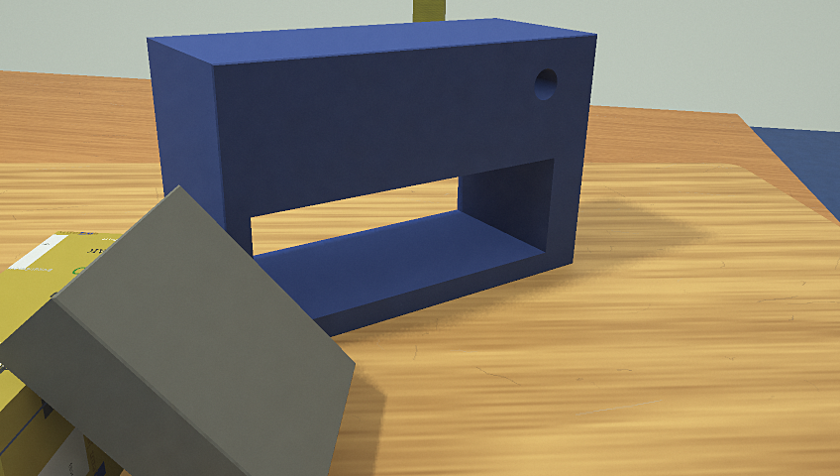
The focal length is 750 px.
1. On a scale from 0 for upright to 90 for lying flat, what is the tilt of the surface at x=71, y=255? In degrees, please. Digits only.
90
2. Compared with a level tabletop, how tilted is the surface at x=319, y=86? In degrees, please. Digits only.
90
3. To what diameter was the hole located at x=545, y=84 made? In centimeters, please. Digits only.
1.3
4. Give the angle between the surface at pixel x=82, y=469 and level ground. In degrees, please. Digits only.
90
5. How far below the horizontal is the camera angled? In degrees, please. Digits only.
22
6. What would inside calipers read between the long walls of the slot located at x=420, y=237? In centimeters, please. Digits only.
4.5
